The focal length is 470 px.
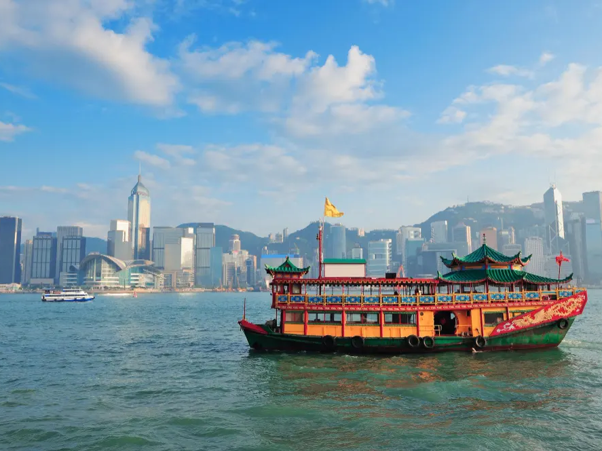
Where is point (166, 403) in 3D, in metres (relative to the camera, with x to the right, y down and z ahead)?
(-6.11, 8.11, 21.30)

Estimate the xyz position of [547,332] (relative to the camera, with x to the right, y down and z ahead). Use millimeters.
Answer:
(16695, 7289, 31677)

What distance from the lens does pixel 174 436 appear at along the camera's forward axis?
55.8 feet

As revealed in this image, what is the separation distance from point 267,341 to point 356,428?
15830mm

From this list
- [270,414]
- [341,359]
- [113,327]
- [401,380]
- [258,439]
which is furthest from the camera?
[113,327]

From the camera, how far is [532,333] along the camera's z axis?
31.3 metres

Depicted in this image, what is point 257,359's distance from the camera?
103ft

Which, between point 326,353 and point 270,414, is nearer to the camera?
point 270,414

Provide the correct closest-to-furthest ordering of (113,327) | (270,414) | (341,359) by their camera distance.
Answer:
1. (270,414)
2. (341,359)
3. (113,327)

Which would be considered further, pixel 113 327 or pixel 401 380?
pixel 113 327

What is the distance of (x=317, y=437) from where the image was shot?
1645cm

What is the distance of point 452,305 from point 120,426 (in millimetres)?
21665

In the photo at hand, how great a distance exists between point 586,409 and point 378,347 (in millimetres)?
13113

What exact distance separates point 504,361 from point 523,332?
11.8 feet

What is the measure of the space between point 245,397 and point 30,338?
35776mm

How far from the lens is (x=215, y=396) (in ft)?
74.0

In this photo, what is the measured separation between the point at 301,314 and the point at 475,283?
39.4ft

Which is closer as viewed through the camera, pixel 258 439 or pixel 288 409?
pixel 258 439

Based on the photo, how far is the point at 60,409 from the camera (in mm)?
20690

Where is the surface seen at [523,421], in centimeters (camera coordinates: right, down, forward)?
(849, 750, 1784)

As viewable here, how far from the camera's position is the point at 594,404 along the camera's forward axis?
20.3m

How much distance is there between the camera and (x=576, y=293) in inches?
1290

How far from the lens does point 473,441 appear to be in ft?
52.3
